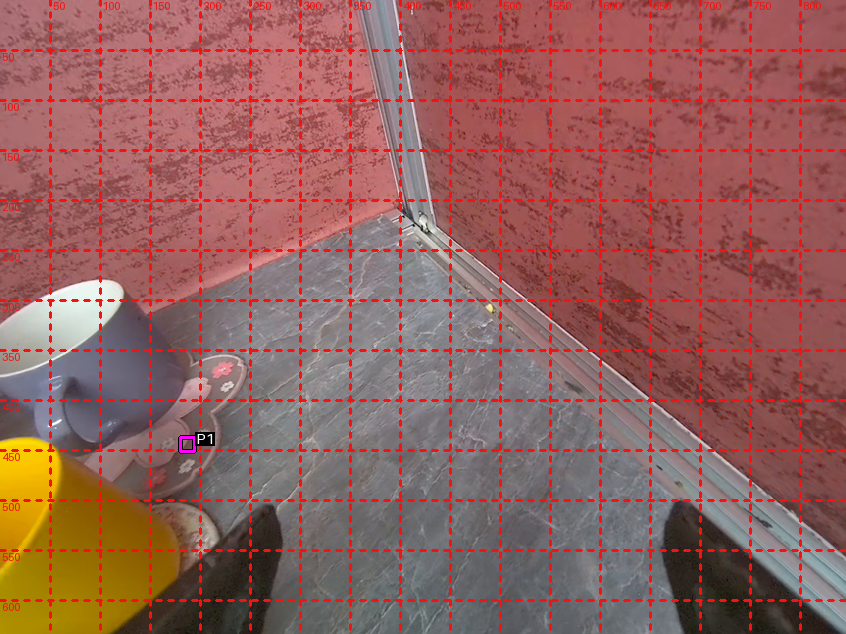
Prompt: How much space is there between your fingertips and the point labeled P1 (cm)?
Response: 29.0 cm

